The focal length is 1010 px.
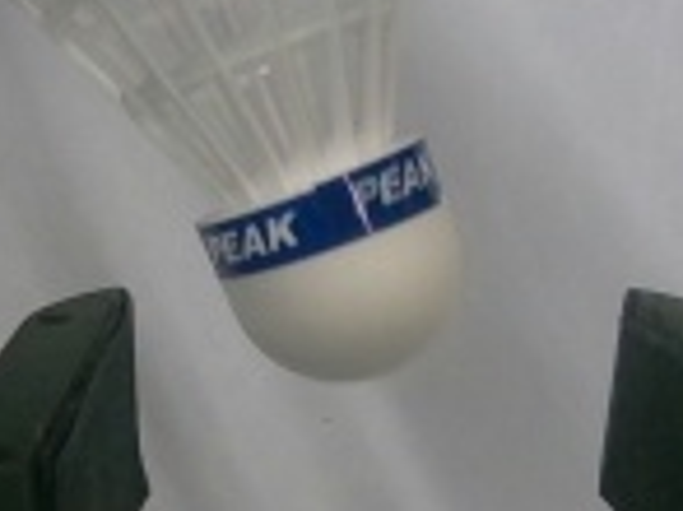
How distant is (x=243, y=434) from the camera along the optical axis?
173mm

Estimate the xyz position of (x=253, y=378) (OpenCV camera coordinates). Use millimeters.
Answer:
(-16, 22, 177)

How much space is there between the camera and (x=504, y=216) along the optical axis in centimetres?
19.2

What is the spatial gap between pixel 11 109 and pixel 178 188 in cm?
3.7

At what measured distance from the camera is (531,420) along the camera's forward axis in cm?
17.7

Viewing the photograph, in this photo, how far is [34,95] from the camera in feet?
0.644

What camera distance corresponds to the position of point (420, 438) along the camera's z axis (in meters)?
0.174

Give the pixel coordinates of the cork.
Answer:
[341,276]

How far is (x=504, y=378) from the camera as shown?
18.0 centimetres

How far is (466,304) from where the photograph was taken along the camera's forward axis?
185 millimetres

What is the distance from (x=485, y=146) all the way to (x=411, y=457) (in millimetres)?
63

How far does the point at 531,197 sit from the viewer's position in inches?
7.64

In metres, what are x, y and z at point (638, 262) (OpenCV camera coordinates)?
(0.055, 0.002, 0.190)
